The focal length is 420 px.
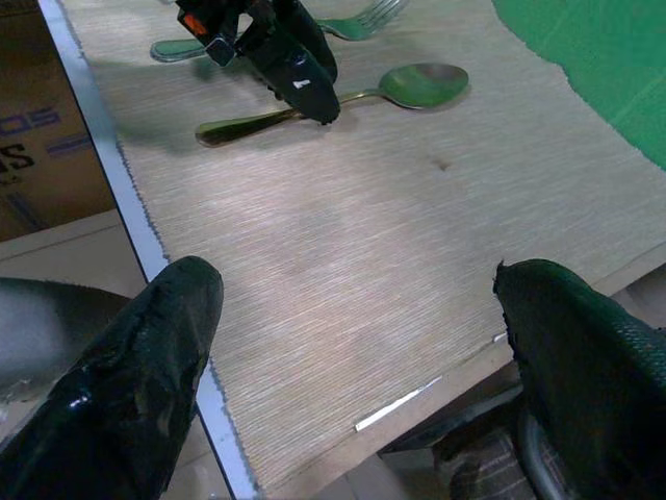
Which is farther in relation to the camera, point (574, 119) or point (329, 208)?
point (574, 119)

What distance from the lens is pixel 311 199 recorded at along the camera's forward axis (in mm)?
247

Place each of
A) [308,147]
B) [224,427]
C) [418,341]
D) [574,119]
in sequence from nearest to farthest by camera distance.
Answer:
[224,427] < [418,341] < [308,147] < [574,119]

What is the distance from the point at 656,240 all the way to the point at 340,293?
0.21 m

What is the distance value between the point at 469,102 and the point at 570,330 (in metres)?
0.27

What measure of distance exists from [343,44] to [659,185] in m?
0.25

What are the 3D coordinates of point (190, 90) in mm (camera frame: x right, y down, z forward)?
(-93, -101, 276)

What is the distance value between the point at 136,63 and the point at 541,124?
289 millimetres

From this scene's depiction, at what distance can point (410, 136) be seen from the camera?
283 millimetres

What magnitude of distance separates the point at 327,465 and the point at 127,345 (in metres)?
0.14

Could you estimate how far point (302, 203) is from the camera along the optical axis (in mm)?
244

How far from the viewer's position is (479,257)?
24.3 cm

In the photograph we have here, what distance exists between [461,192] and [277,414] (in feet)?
0.56

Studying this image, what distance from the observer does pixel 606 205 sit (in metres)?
0.28

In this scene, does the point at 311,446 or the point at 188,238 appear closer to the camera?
the point at 311,446

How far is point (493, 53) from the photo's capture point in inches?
13.50

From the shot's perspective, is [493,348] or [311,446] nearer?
[311,446]

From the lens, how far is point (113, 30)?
295mm

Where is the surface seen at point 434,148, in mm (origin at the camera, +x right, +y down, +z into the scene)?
(68, -64, 281)

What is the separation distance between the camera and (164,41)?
0.953ft

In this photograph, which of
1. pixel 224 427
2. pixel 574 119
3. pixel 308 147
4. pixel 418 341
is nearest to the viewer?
pixel 224 427

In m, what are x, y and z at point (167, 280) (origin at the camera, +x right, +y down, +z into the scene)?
(-0.033, 0.007, 0.083)

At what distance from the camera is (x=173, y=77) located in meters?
0.28
